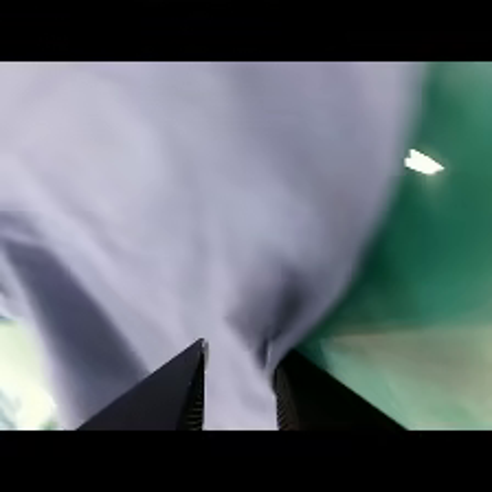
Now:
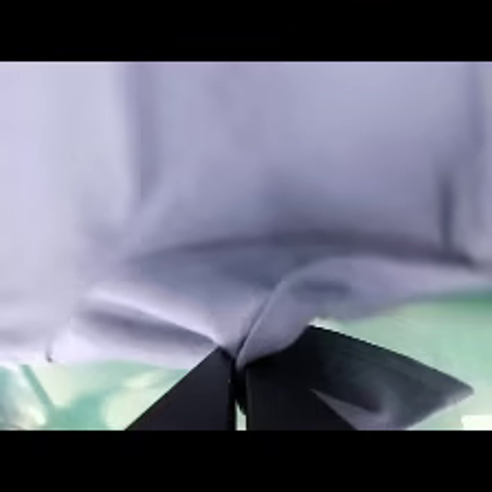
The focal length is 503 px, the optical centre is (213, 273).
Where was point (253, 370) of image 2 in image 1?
on the gripper
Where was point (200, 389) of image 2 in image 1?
on the gripper
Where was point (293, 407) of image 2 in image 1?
on the gripper
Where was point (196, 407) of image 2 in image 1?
on the gripper
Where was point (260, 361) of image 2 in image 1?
on the gripper
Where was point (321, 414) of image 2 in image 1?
on the gripper
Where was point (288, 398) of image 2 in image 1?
on the gripper
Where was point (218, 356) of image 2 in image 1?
on the gripper
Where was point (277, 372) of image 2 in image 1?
on the gripper
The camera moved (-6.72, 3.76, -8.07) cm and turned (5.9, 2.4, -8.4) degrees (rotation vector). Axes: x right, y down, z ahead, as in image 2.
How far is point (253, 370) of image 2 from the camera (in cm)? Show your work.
Match in image 1: it moves with the camera, so can't triangulate
Depth ≈ 14.0 cm
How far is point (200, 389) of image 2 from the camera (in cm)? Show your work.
Match in image 1: it moves with the camera, so can't triangulate
Depth ≈ 12.6 cm
